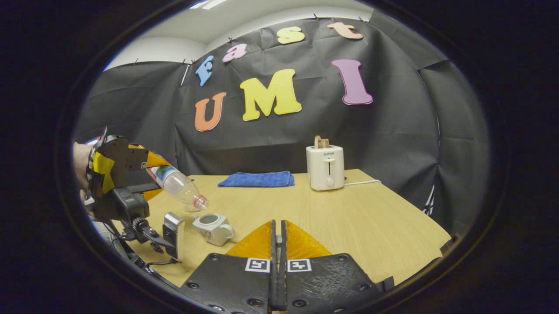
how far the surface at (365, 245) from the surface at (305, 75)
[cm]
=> Around 80.9 cm, point to point.
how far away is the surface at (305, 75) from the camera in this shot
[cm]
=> The camera is 60.1 cm from the surface at (305, 75).
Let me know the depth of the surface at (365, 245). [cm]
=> The surface at (365, 245) sits about 16.3 cm away.
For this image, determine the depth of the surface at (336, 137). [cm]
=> That's 62.1 cm.
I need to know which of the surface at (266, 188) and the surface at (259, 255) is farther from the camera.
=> The surface at (266, 188) is the more distant one.
